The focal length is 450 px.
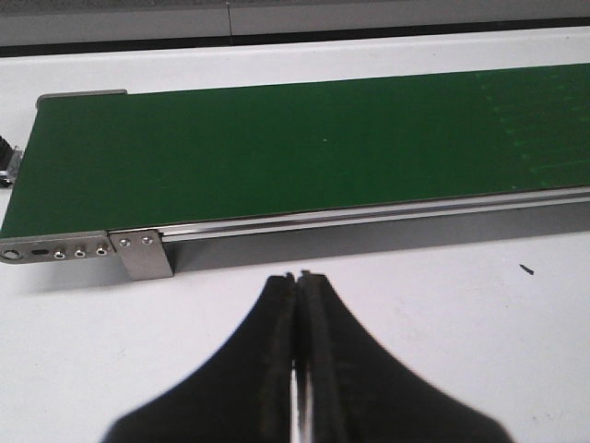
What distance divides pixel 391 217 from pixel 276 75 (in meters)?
0.27

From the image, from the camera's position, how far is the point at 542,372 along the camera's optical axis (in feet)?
1.11

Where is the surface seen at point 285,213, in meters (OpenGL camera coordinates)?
(-0.008, -0.009, -0.335)

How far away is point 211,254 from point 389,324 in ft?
0.52

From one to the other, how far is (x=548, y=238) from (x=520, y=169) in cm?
8.9

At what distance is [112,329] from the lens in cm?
35.0

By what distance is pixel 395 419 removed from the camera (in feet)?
0.20

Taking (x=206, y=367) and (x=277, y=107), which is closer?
(x=206, y=367)

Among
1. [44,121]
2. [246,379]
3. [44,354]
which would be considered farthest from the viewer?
[44,121]

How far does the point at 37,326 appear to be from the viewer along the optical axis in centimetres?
35.0

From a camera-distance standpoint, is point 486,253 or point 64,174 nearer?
point 64,174

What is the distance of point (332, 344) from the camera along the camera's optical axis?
3.25 inches

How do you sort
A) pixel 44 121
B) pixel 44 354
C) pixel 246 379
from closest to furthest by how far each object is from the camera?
1. pixel 246 379
2. pixel 44 354
3. pixel 44 121

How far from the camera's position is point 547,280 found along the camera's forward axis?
0.39 metres

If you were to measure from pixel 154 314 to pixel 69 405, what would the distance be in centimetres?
8.1

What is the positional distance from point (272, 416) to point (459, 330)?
330 millimetres

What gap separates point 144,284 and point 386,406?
13.44 inches

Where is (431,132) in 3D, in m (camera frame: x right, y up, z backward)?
(0.116, 0.059, -0.388)

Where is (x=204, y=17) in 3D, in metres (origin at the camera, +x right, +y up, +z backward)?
(-0.111, 0.221, -0.551)

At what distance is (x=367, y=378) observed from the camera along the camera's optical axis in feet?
0.23

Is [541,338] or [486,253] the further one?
[486,253]

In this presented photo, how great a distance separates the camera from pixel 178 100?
0.41 metres

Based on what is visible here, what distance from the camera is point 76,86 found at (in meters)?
0.52
